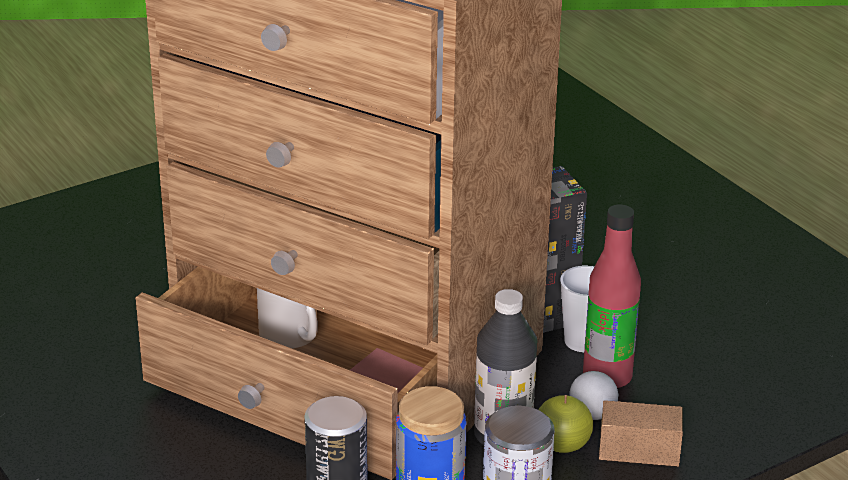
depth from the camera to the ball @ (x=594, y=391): 6.7 feet
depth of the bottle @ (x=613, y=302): 6.8 feet
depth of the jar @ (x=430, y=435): 6.1 feet
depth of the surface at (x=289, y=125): 6.2 feet
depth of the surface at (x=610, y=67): 13.9 feet
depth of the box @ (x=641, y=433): 6.5 feet
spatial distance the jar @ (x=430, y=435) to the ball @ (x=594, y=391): 0.9 feet
